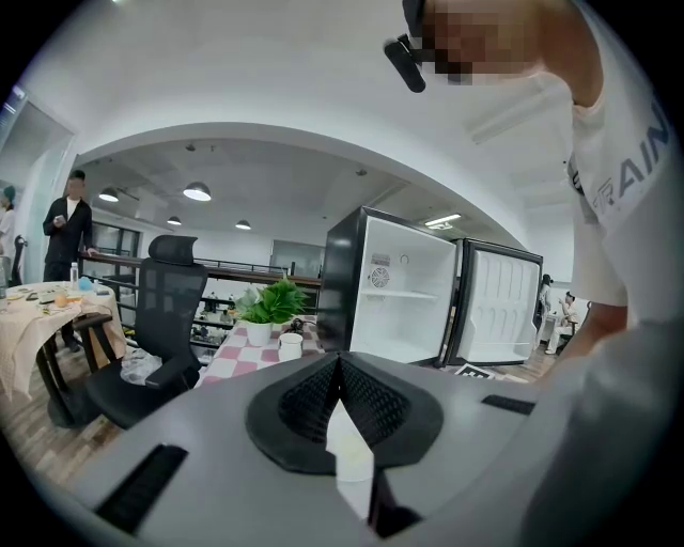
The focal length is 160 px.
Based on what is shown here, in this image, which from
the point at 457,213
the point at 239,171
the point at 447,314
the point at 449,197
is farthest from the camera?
the point at 457,213

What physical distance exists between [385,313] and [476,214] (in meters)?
2.413

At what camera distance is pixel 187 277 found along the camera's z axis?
0.684 meters

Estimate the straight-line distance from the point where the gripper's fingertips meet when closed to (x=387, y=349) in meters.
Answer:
0.505

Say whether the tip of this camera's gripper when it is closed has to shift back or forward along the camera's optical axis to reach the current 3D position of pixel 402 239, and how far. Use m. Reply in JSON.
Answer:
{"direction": "forward", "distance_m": 0.423}

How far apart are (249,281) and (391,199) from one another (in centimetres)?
377.8

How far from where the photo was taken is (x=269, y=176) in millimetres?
3008

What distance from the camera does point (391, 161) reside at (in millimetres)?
1306

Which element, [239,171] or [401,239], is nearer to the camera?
[401,239]

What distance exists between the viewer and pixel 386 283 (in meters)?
0.656

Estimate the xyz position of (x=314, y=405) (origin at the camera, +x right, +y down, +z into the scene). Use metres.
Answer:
(-0.013, 0.074, 0.076)

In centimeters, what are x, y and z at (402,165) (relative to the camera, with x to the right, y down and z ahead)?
(61.2, -105.0, 131.9)

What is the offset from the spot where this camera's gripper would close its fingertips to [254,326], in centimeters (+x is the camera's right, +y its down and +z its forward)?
(-29.8, 12.8, 40.1)

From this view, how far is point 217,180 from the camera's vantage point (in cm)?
290.2

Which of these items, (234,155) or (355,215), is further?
(234,155)

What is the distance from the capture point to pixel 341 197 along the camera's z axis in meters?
3.786

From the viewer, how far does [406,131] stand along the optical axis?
4.396ft

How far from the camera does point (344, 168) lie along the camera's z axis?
8.853 ft

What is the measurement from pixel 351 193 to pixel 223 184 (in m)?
3.097

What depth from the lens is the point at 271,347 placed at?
0.541 m

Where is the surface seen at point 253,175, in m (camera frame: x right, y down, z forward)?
(-1.815, -2.120, 2.924)

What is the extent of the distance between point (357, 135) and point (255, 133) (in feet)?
2.897

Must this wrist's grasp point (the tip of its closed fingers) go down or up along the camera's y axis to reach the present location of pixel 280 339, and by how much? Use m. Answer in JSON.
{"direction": "down", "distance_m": 0.140}

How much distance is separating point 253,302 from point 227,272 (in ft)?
2.167

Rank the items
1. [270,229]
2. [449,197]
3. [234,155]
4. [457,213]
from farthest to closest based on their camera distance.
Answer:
[270,229] > [457,213] > [234,155] > [449,197]

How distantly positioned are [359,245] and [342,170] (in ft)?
10.000

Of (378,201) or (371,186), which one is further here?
(378,201)
